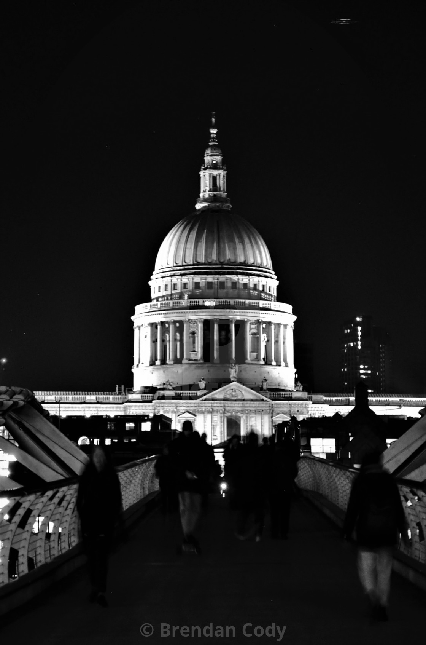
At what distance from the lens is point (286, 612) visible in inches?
712

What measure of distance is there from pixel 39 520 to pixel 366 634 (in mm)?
8129

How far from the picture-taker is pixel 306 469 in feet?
188

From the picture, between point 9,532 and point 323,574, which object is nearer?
point 9,532

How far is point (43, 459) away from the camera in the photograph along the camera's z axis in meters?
35.4

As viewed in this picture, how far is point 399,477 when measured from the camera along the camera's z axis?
2378 centimetres

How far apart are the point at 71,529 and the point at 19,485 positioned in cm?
806

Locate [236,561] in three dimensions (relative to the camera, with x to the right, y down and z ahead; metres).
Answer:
(0.44, 4.49, 25.05)

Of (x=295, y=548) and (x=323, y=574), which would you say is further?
(x=295, y=548)

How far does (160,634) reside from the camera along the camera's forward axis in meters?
16.4

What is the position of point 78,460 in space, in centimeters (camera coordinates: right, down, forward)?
(-378, 388, 3728)

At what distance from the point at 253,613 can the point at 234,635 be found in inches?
68.7

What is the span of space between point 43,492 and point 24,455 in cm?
1270

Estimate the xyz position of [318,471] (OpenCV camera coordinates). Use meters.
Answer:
(3.81, 5.37, 48.03)

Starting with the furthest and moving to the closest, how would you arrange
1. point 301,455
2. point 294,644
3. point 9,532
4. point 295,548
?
1. point 301,455
2. point 295,548
3. point 9,532
4. point 294,644

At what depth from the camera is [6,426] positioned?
36156 mm

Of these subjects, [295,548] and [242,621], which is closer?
[242,621]

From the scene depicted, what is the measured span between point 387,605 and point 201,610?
2558mm

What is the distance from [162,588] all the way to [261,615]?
3.31m

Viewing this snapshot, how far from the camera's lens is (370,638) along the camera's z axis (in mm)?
16109

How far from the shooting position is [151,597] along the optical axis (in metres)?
19.7

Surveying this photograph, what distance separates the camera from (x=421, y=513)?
71.7 ft

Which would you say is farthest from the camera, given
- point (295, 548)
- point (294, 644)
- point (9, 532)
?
point (295, 548)
